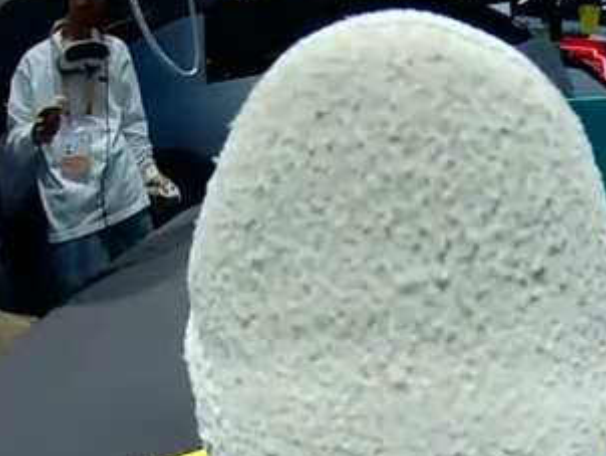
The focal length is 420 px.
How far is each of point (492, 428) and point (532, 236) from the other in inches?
0.95

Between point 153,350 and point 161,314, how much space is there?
2.61 inches

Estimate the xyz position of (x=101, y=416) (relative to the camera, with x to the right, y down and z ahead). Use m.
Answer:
(-0.121, 0.098, 0.206)

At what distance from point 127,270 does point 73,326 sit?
168 millimetres

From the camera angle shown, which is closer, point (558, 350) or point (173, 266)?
point (558, 350)

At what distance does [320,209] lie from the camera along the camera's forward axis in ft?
0.17

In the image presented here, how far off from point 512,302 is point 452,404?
14 mm

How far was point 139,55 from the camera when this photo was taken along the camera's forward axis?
8.343 feet

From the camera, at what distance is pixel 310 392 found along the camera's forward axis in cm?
5.0

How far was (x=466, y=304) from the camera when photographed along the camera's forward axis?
0.151 feet

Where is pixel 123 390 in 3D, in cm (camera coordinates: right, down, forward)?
(-11.5, 9.2, 23.2)

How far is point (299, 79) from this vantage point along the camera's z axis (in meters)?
0.05

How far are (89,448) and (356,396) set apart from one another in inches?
7.84

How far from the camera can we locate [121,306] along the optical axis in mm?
385

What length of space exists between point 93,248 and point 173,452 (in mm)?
1159

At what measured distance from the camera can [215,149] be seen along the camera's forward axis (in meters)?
2.61

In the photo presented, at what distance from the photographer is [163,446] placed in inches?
6.85

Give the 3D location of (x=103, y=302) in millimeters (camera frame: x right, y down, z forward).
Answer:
(-212, 68, 406)

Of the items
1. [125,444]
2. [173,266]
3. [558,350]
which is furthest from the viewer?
[173,266]

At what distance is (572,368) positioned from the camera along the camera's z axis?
0.144 ft

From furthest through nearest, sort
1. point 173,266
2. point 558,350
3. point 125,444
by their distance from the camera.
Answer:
1. point 173,266
2. point 125,444
3. point 558,350

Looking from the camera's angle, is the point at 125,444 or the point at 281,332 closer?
the point at 281,332
